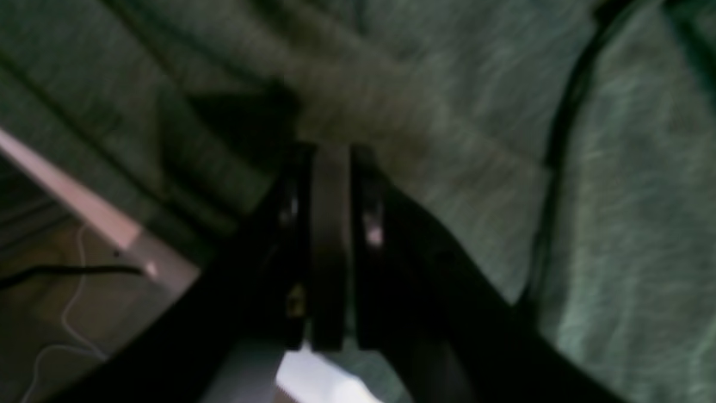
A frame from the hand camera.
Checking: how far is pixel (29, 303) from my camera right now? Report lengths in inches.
38.3
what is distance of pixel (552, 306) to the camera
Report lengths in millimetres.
145
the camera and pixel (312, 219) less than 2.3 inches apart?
Nope
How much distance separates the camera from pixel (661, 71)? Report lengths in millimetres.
136
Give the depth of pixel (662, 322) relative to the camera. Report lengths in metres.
0.145
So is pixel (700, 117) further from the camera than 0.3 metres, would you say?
Nope
